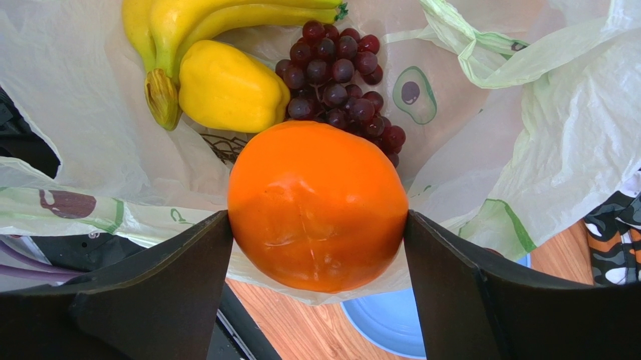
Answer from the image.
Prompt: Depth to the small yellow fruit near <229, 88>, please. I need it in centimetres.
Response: 26.1 cm

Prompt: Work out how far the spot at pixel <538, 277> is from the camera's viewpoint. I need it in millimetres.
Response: 71 mm

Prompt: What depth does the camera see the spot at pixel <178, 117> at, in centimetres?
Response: 28.1 cm

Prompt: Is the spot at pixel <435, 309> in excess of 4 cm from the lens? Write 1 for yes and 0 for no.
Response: 1

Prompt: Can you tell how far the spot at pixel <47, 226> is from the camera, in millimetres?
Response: 147 mm

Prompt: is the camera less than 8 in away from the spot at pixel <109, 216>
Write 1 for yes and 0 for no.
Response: 1

